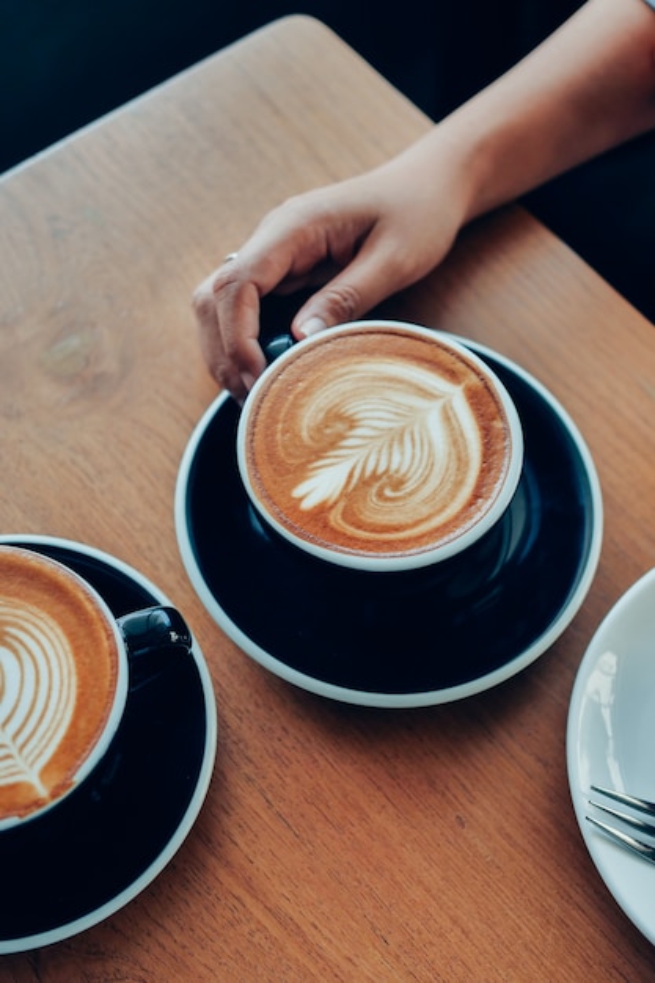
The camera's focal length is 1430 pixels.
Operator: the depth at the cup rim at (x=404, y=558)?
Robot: 48.5cm.
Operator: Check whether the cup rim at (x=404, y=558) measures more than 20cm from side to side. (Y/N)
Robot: N.
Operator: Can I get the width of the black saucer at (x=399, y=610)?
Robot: 14.7cm.
